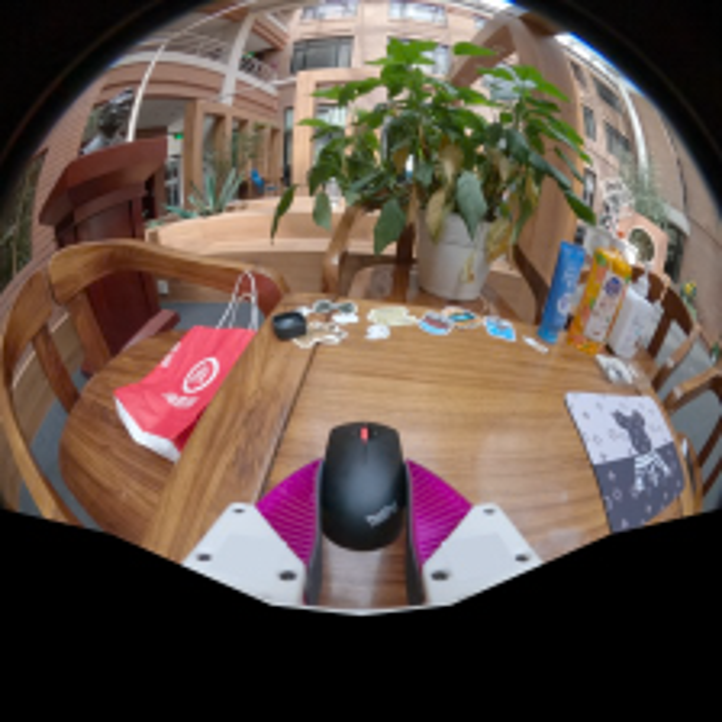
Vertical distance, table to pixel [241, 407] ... 0.0cm
